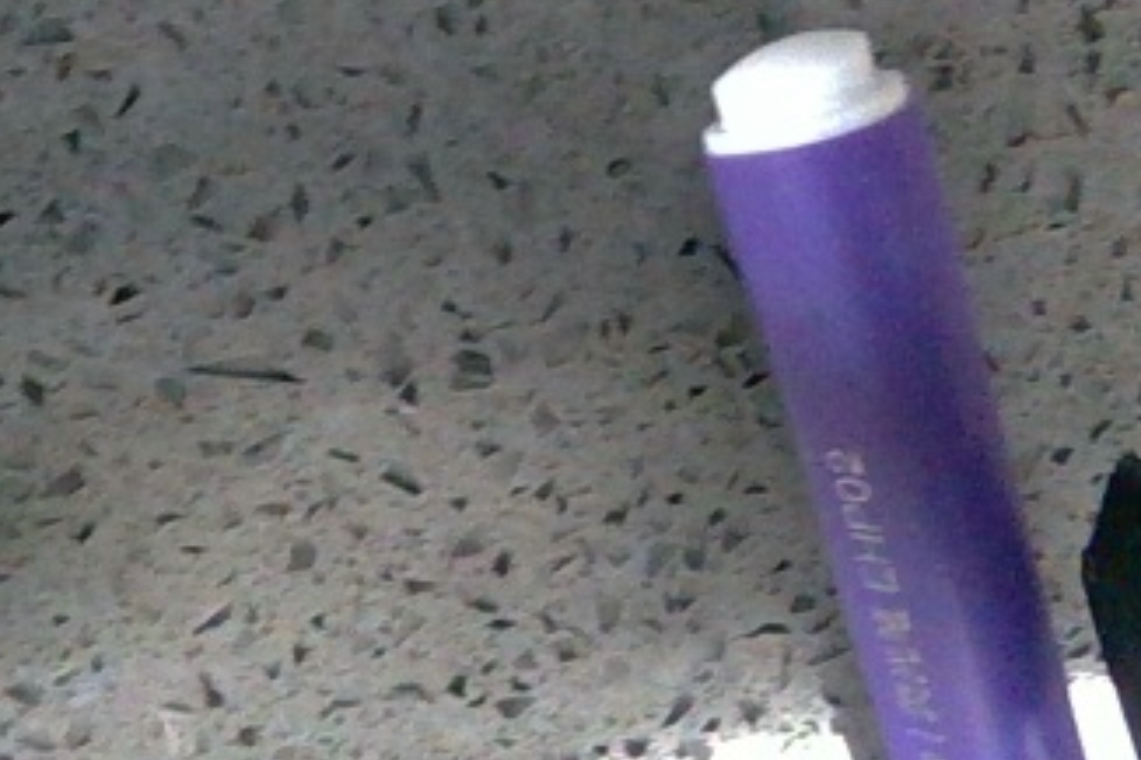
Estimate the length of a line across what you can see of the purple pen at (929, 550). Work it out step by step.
Actual size ≈ 1.4 cm
Endpoints: (833, 576), (1019, 526)
Size in the image = √((1019 − 833)² + (576 − 526)²) = 193 px
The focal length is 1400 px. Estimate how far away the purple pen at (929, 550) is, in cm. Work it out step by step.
Distance from the camera = focal length × actual size ÷ size in the image = 1400 × 1.4 ÷ 193 = 10.2 cm
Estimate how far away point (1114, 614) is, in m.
0.101
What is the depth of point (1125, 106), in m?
0.113
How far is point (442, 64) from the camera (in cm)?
10.7
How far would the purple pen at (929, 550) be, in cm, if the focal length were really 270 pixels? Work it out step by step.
Distance from the camera = focal length × actual size ÷ size in the image = 270 × 1.4 ÷ 193 = 2.0 cm
